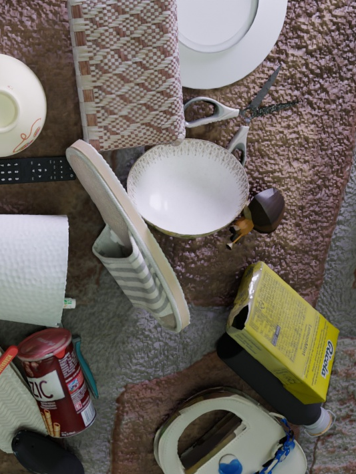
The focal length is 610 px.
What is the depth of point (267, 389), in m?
0.85
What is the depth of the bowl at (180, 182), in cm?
75.1
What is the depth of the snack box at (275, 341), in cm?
83.4
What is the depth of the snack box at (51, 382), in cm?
77.6
